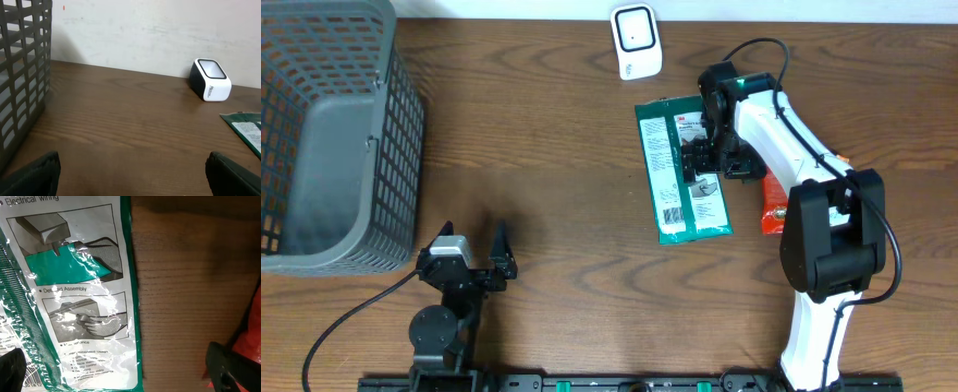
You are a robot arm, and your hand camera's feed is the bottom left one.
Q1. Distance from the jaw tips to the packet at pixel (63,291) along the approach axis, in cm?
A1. About 2.5 centimeters

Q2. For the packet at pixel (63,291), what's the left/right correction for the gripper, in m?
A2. 0.028 meters to the left

